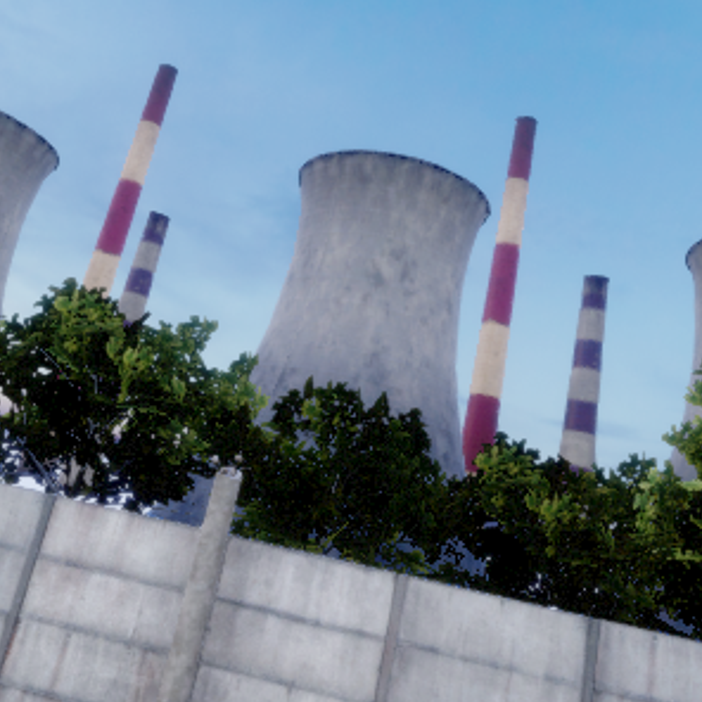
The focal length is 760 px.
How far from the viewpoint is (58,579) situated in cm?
1268

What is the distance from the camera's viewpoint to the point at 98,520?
1283 cm

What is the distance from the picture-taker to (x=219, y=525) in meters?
11.5

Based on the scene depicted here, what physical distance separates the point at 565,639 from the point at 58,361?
13.2 metres

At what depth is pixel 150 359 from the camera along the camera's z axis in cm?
1838

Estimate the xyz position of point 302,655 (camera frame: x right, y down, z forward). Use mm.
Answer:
(-731, 4513, 12105)

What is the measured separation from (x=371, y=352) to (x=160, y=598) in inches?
2692

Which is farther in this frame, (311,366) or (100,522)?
(311,366)

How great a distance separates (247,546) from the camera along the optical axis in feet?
41.1

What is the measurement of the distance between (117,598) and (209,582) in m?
2.07

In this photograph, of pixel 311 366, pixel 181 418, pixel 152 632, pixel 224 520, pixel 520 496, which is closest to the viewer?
pixel 224 520

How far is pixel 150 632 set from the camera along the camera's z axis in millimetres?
12390

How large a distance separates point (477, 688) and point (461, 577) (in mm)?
4309

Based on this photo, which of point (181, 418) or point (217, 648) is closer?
point (217, 648)

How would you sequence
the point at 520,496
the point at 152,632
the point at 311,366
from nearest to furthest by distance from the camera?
1. the point at 152,632
2. the point at 520,496
3. the point at 311,366

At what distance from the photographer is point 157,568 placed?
12.6 meters

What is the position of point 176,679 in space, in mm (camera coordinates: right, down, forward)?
(-2397, 4442, 11088)

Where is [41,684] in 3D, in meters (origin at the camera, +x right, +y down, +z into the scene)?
(-4.74, 5.02, 12.37)

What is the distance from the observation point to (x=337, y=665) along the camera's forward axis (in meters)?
12.0

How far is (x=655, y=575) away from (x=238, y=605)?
25.8 feet

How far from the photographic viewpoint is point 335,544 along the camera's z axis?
1669 cm

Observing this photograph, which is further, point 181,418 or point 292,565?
point 181,418

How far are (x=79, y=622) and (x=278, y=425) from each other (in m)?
7.03
